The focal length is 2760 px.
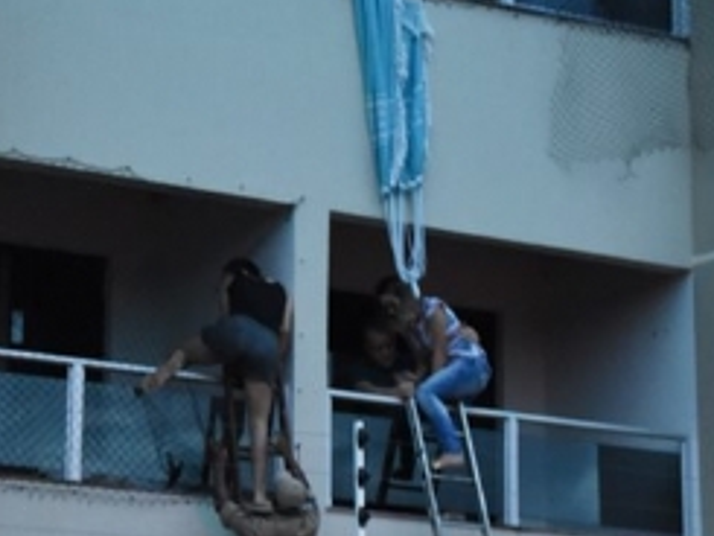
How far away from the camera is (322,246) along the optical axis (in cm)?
1680

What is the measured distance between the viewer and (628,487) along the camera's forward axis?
17.8m

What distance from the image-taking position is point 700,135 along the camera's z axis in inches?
723

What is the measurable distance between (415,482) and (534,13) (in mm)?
3308

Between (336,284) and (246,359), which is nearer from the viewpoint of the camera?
(246,359)

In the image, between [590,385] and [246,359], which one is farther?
[590,385]

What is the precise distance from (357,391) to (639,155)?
2736 millimetres

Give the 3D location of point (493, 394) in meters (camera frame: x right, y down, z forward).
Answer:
(0.97, 0.89, 19.50)

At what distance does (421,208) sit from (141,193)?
2.01m

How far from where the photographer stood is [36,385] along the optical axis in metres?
15.8

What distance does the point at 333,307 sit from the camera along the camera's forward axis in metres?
18.8

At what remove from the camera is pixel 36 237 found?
59.0 feet

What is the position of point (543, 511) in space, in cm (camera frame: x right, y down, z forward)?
(117, 153, 1741)

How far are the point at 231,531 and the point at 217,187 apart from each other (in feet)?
6.92

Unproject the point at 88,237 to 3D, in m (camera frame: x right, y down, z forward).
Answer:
(-1.77, -0.20, 18.16)

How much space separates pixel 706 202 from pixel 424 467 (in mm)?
3010

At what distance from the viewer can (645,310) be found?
18699mm

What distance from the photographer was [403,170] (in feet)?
56.1

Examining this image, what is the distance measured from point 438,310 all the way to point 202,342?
1.70m

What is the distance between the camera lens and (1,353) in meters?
15.6
